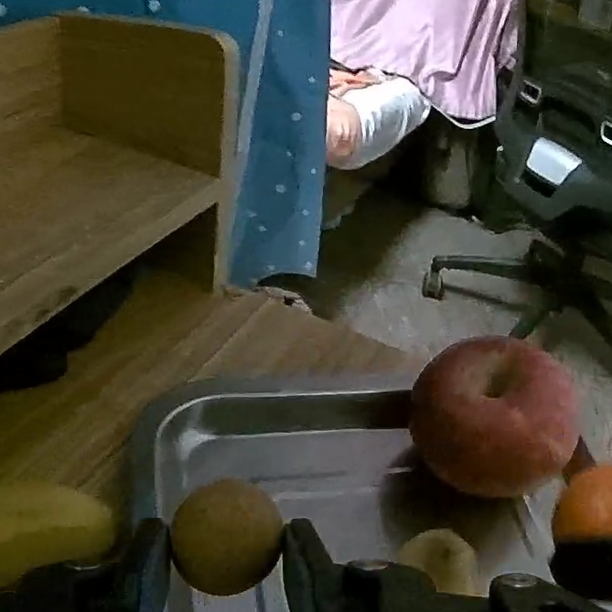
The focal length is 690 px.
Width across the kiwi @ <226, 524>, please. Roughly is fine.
about 23 millimeters
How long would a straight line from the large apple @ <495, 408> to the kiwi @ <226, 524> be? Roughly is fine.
about 139 millimeters
